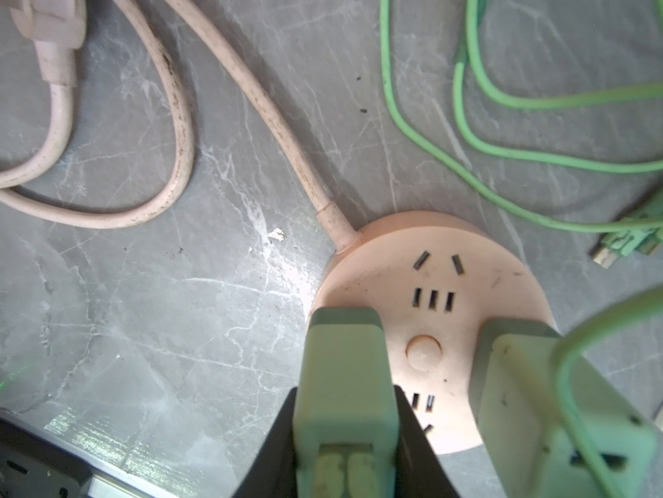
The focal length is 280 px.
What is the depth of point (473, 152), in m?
0.121
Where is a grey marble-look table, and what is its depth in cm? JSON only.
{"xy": [131, 302], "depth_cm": 15.7}
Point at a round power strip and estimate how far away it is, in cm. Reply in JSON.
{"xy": [496, 280], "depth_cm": 10.3}
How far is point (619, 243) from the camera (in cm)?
11.9
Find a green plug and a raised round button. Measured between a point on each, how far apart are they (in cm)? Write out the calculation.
Green plug: pixel (342, 345), depth ≈ 8.7 cm
Raised round button: pixel (424, 351), depth ≈ 10.9 cm
Difference in the image plane ≈ 3.3 cm
Depth difference = 10.9 − 8.7 = 2.2 cm
Distance = √(difference in the image plane² + depth difference²) = √(3.3² + 2.2²) = 4.0 cm
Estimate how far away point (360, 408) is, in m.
0.067
